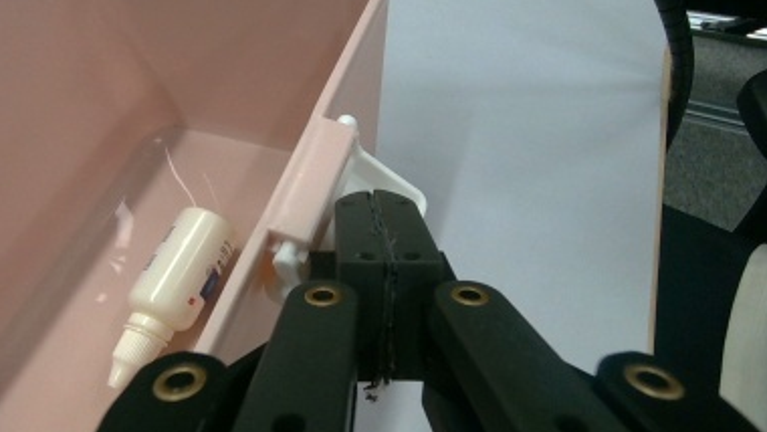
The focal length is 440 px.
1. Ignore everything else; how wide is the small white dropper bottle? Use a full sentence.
Width-wise, the small white dropper bottle comes in at 2.9 cm.
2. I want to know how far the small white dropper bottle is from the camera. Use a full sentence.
In this image, the depth of the small white dropper bottle is roughly 18.8 cm.
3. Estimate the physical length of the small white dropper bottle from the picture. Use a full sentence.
Judging from the image, the small white dropper bottle is about 8.7 cm long.
